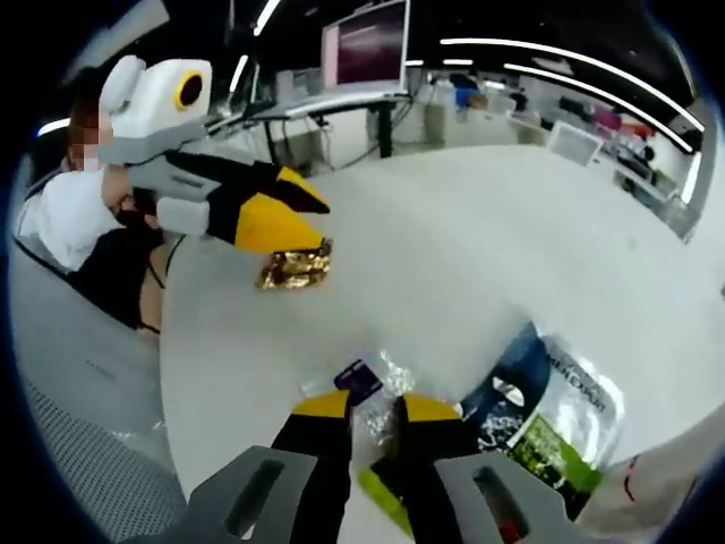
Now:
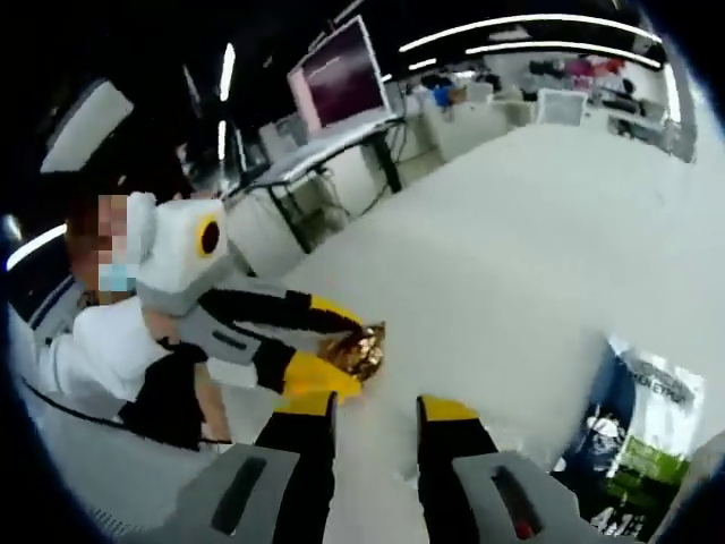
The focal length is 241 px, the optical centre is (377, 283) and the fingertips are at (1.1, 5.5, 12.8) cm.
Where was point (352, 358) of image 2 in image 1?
[301, 265]
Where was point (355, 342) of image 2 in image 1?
[305, 254]
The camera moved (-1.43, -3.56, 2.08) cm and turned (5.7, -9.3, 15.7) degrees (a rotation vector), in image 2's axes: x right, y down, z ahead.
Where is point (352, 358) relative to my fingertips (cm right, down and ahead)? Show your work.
Match in image 1: (301, 265)
Lens distortion: small
Corrected for the turn = (301, 265) rotated by (-5.7, 9.3, -15.7) degrees = (343, 304)
Parallax in y = 304 - 358 = -54 px
Pixels from centre = 304 - 283 = 21 px
Depth = (focal length * move down - pixels from centre * move ahead) / parallax = (241 * (-3.56) - 21 * 2.08) / (-54) = (-857.96 - 43.68) / (-54) = -901.64 / (-54) = 16.7 cm
Right of the camera: about -1.7 cm
Down from the camera: about 5.4 cm
From the fingertips = (right, down, depth) - fingertips = (-1.7, 5.4, 16.7) - (1.1, 5.5, 12.8) = (-2.8, -0.1, 3.9) cm
Is that point where the fingertips would close? no
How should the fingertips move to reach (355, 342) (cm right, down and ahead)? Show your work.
Match in image 1: (305, 254)
Lens distortion: small
Corrected for the turn = (305, 254) rotated by (-5.7, 9.3, -15.7) degrees = (344, 293)
Parallax in y = 293 - 342 = -49 px
Pixels from centre = 293 - 283 = 10 px
Depth = (focal length * move down - pixels from centre * move ahead) / parallax = (241 * (-3.56) - 10 * 2.08) / (-49) = (-857.96 - 20.8) / (-49) = -878.76 / (-49) = 17.9 cm
Right of the camera = (x - centre x) * depth / focal length = (355 - 377) * 17.9 / 241 = -1.6 cm
Down from the camera = (y - centre y) * depth / focal length = (342 - 283) * 17.9 / 241 = 4.4 cm
From the fingertips = (right, down, depth) - fingertips = (-1.6, 4.4, 17.9) - (1.1, 5.5, 12.8) = (-2.7, -1.1, 5.1) cm
Is that point where the fingertips would close? no
